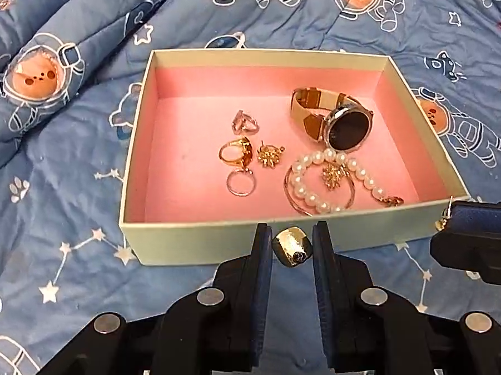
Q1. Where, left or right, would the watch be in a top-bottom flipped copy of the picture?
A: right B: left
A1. A

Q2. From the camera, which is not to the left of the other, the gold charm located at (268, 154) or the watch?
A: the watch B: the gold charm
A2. A

